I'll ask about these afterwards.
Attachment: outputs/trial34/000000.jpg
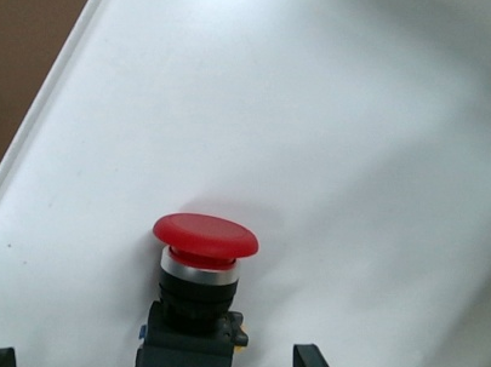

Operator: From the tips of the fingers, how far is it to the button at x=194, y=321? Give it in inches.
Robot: 0.7 inches.
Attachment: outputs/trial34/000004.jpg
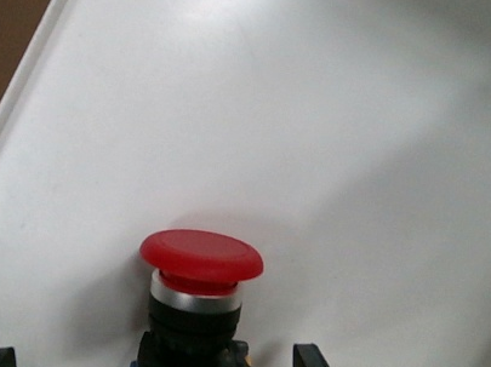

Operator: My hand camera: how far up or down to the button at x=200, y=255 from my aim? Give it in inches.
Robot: 1.6 inches up.
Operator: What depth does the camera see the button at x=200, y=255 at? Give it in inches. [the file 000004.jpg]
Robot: 5.7 inches.
